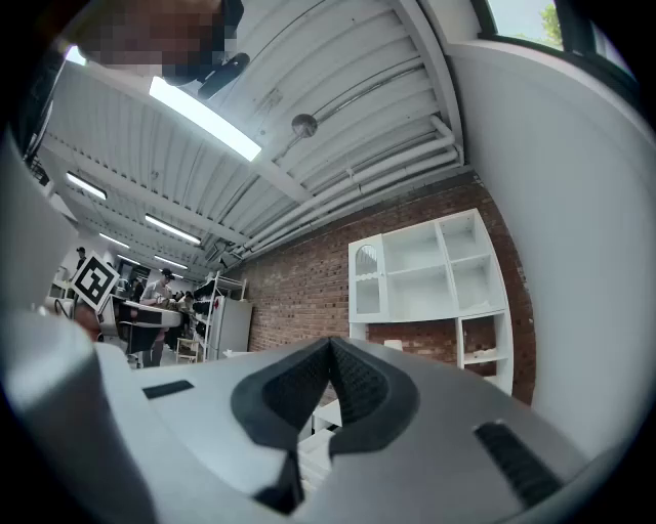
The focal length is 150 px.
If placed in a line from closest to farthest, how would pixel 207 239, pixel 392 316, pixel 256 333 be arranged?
pixel 392 316 → pixel 256 333 → pixel 207 239

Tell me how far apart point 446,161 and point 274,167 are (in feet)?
6.114

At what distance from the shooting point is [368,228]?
171.3cm

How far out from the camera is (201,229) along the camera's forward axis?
3.007 metres

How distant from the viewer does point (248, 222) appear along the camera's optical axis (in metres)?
2.863

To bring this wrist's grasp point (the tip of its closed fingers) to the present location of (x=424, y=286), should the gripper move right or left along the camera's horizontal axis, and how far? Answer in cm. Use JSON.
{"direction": "right", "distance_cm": 73.9}

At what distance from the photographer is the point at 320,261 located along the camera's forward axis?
6.607ft

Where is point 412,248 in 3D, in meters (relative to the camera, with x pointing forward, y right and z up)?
(1.246, 0.708, 0.101)

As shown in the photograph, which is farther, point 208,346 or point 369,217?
point 208,346

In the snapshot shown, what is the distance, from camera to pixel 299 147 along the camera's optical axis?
1.534 m

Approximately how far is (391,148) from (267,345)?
3108 millimetres

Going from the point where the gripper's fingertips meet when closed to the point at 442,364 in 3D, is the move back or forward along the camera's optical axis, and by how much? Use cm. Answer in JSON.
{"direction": "back", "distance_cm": 4.8}

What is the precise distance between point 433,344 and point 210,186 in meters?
3.389

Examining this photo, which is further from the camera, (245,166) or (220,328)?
(220,328)

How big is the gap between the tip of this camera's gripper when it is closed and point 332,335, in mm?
1582

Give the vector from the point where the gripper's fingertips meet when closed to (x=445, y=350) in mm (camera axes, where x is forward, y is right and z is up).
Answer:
(773, 841, -606)

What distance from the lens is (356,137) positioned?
140.1cm

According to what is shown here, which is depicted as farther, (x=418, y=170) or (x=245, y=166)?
(x=245, y=166)

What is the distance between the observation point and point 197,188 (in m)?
1.991

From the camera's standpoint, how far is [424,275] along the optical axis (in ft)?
3.448

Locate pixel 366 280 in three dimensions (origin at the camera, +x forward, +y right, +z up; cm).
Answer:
(113.6, 26.9, -15.7)

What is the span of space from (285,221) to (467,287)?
7.028 ft

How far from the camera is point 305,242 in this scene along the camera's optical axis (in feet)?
7.788

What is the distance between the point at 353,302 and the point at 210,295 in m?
3.432

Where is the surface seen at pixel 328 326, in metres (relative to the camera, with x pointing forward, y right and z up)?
(1.578, -0.019, -0.716)

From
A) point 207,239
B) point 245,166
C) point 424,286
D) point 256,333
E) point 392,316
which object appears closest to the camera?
point 392,316

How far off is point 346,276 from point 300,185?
4.649 ft
